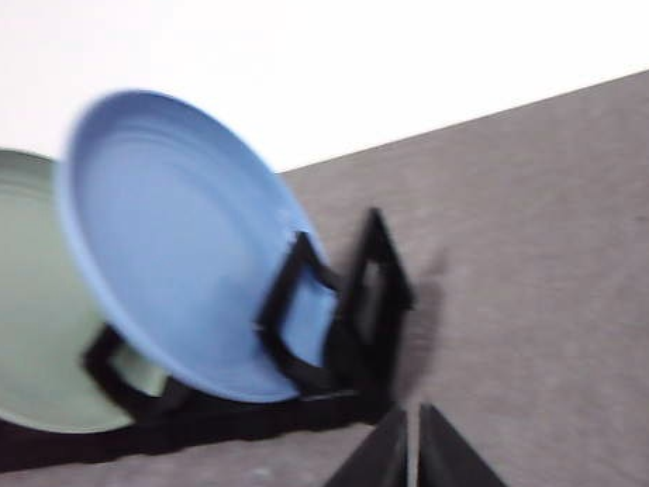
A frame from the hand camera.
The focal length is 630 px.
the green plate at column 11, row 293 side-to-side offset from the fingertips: Left: 250mm.
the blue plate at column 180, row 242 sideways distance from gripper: Left: 137mm.
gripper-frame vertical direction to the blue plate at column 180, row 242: Down.
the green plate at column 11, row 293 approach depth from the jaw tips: 266mm.
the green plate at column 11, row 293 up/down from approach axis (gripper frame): Down: 83mm.
